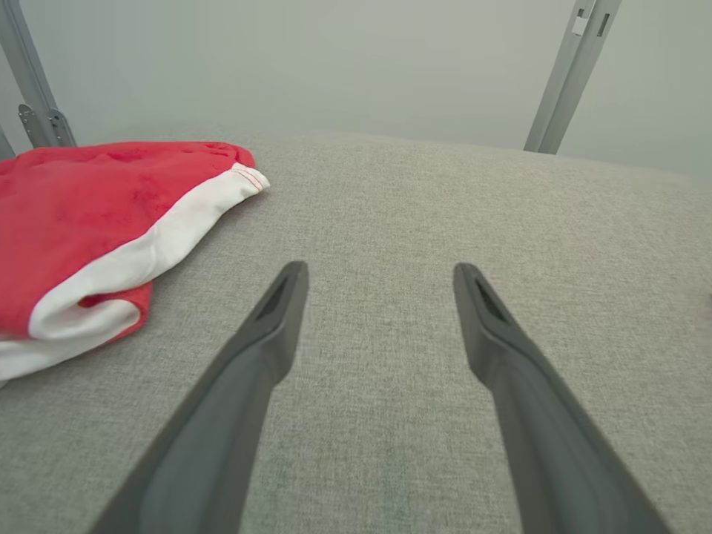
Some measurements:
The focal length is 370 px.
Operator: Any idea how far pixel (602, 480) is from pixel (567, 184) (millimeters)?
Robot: Approximately 350mm.
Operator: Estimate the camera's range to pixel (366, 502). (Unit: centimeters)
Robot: Maybe 14.4cm.
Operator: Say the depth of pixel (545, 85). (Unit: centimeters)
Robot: About 62.6cm from the camera.
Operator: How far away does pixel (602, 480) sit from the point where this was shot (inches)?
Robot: Roughly 2.1in.
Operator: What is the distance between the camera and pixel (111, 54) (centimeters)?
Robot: I'd say 65.4cm.
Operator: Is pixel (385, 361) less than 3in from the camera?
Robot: no
